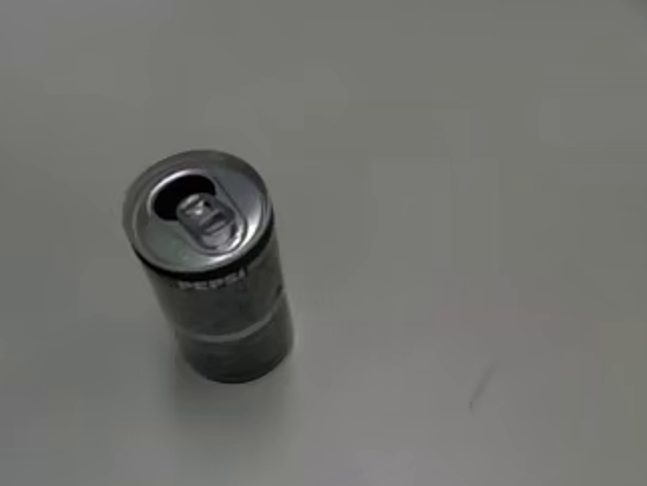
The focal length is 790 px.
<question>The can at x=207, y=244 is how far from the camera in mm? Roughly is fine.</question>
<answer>274 mm</answer>
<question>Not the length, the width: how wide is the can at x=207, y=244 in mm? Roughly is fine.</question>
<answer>49 mm</answer>
